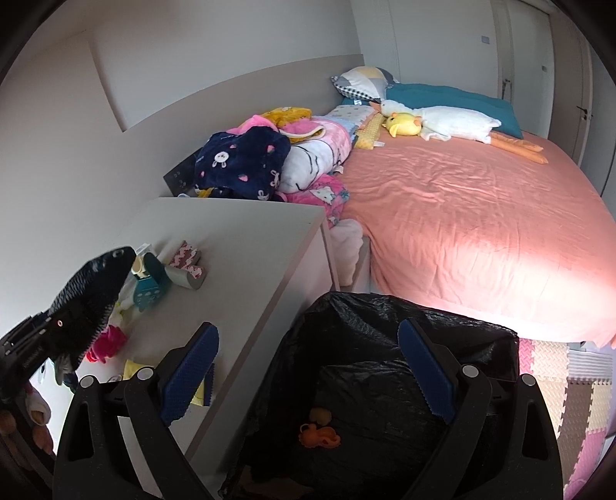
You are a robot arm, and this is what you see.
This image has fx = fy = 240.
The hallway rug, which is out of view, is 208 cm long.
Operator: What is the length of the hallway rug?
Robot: 208 cm
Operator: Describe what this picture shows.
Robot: A bedroom seen from a gripper camera, with an open black trash bag in front, a grey surface holding small items on the left, and a bed with a pink-orange sheet behind.
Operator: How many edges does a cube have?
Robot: A cube has twelve edges.
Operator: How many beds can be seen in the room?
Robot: There is one bed.
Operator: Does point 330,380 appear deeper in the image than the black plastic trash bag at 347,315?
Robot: Yes
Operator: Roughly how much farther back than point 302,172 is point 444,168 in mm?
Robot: Depth difference is 179 mm.
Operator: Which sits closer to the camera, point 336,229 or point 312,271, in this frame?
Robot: Point 312,271, by the look of it.
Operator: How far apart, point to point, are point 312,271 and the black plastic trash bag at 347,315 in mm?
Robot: Close to 86 mm.
